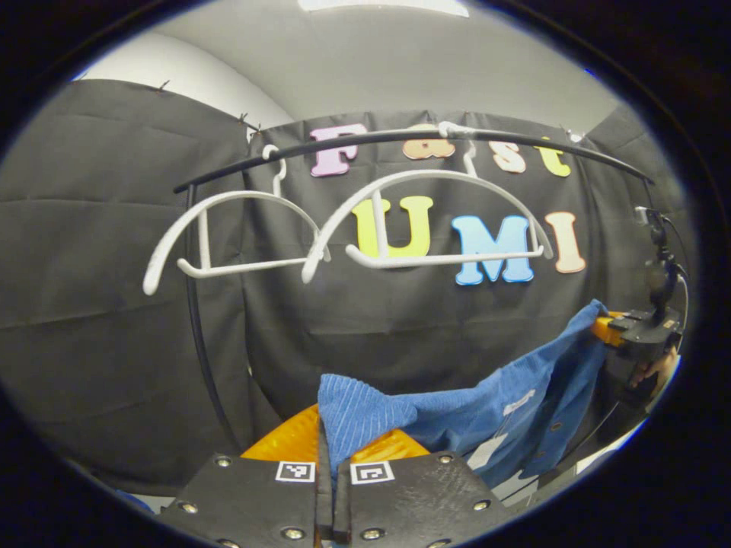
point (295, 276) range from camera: 94 centimetres
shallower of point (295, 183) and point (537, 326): point (537, 326)
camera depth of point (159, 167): 62 centimetres
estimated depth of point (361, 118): 105 centimetres
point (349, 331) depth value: 88 centimetres
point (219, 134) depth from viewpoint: 92 centimetres
